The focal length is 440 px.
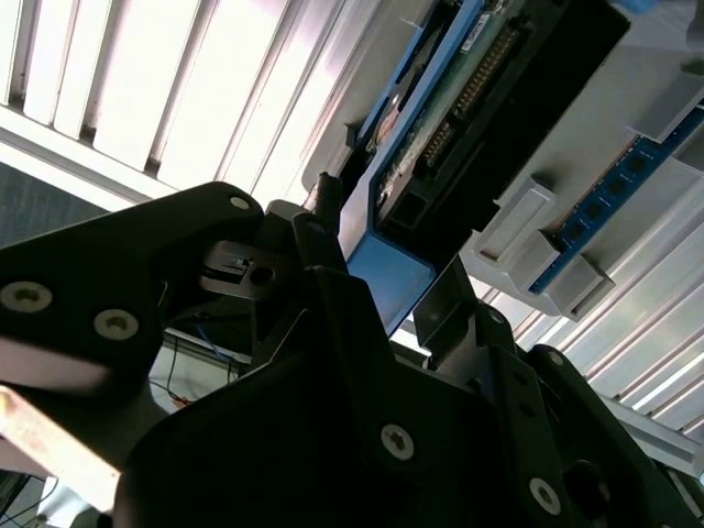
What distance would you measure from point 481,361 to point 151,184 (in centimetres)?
24.0

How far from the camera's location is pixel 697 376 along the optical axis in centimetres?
34.6

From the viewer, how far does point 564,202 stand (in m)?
0.26

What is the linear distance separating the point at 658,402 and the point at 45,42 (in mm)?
499

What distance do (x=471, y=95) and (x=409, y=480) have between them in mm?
80

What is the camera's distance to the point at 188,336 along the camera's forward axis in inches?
44.23

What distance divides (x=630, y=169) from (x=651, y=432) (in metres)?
0.27

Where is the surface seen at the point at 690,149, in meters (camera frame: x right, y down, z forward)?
(0.190, -0.062, 0.241)

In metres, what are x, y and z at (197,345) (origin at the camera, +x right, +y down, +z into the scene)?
(-0.447, 0.249, 1.269)

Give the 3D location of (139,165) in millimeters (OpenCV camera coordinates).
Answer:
(-129, -58, 265)

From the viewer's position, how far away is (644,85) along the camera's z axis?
0.754 ft

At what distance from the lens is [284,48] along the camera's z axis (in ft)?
0.76

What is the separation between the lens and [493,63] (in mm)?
94

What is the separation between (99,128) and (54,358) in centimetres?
23.9

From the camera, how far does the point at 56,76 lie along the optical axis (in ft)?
0.78

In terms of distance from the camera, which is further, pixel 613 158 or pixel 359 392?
pixel 613 158

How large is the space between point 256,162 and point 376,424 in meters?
0.22

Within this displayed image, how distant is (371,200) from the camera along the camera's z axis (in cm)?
12.9

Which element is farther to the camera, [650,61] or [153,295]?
[650,61]

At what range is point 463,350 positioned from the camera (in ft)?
0.38

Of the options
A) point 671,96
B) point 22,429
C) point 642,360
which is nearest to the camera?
point 22,429

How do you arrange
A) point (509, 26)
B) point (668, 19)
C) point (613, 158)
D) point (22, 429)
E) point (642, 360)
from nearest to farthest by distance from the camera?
point (22, 429)
point (509, 26)
point (668, 19)
point (613, 158)
point (642, 360)
